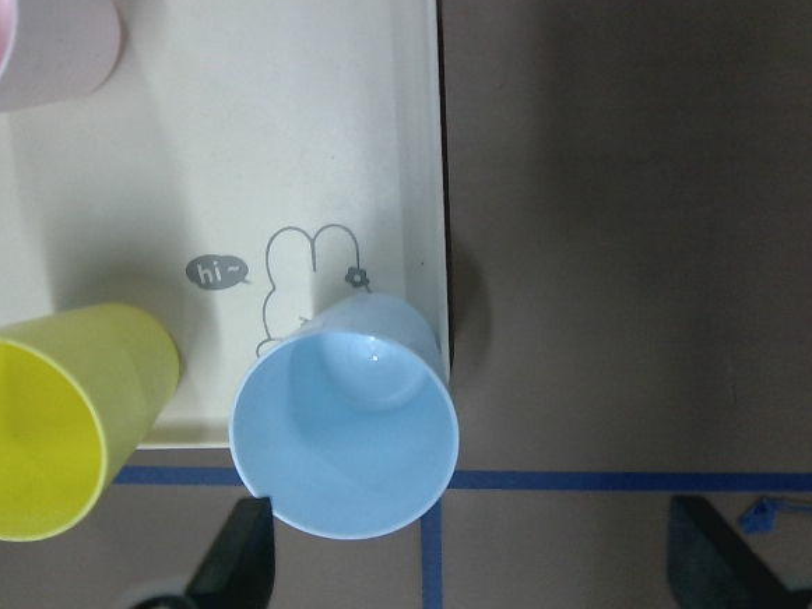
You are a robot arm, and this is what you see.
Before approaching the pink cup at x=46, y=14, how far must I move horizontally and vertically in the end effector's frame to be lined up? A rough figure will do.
Left by 5 inches; up by 5 inches.
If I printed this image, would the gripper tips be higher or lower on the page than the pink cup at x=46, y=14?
Lower.
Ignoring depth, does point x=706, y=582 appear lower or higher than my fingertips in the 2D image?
Lower.
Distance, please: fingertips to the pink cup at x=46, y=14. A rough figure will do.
8 inches.
